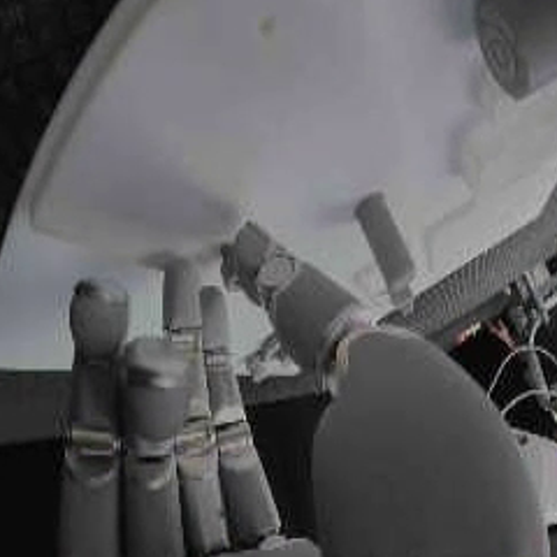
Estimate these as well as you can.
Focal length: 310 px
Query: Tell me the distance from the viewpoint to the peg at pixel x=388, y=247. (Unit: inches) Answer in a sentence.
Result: Relative to the camera, the peg at pixel x=388, y=247 sits at a depth of 5.5 inches.
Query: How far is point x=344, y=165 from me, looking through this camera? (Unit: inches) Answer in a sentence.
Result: The z-distance from the camera to point x=344, y=165 is 5.2 inches.
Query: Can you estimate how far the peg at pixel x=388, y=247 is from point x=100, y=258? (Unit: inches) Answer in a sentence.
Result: From point x=100, y=258 to the peg at pixel x=388, y=247 it is 5.0 inches.
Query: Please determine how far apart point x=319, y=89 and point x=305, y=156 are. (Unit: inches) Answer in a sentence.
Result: The distance separating point x=319, y=89 and point x=305, y=156 is roughly 0.9 inches.
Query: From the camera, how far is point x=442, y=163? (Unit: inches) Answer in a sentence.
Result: Seen from the camera, point x=442, y=163 lies at a depth of 6.5 inches.
